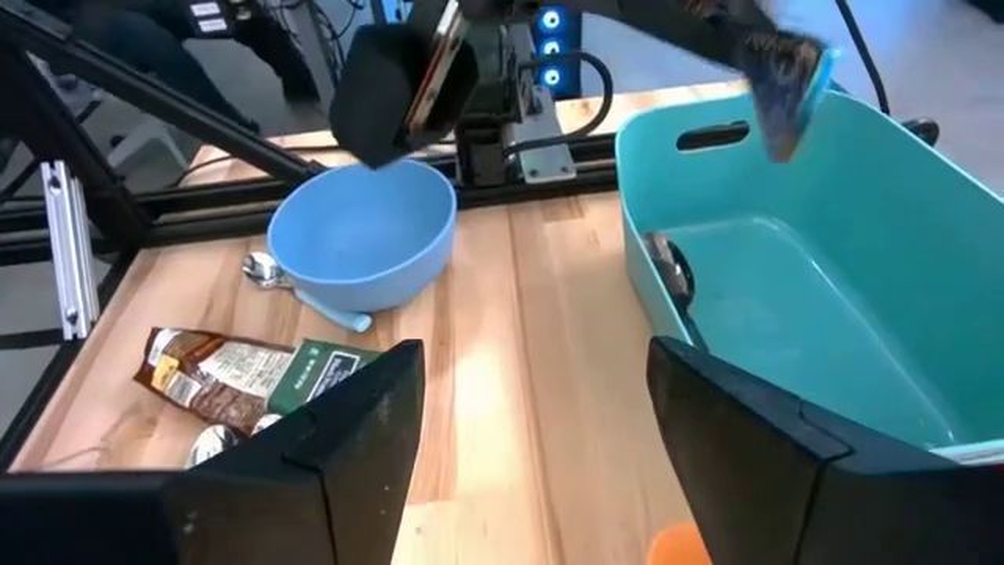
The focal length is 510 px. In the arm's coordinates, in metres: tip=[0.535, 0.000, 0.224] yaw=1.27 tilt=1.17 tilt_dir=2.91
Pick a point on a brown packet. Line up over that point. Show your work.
Brown packet: at (236, 377)
Where the gripper would land: below the picture
Error right in the picture ≈ -0.238 m
Error up in the picture ≈ 0.156 m
Picture right, in the arm's axes = (cos(yaw), sin(yaw)) = (cos(1.27), sin(1.27)) = (0.296, 0.955)
Picture up, in the arm's axes = (-sin(yaw), cos(yaw)) = (-0.955, 0.296)
Move = error right × picture right + error up × picture up = -0.238 × (0.296, 0.955) + 0.156 × (-0.955, 0.296) = (-0.219, -0.181) m
Target = tip + move = (0.535, 0.000) + (-0.219, -0.181) = (0.316, -0.181) m
Length of the move = √((-0.219)² + (-0.181)²) = 0.284 m
Already lined up (within 0.02 m)? 0.284 ≥ 0.02, so no
